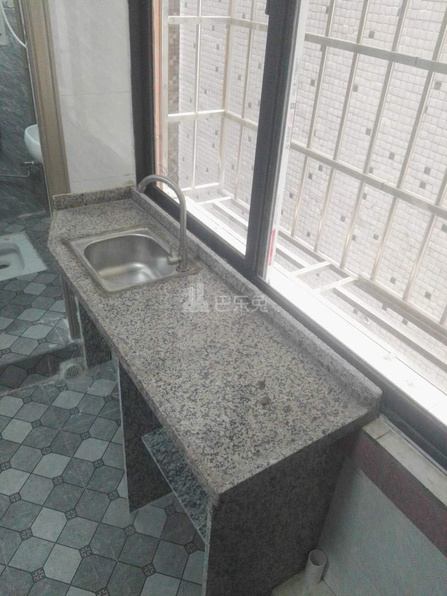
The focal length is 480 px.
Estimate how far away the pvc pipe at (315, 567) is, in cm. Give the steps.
Edge pixels: (320, 550), (310, 586)
Physical span ≈ 11.1 cm
Span in pixels = √((320 - 310)² + (586 - 550)²) = 37 px
Distance from the camera = focal length · physical span / span in pixels = 480 · 11.1 / 37 = 144.0 cm
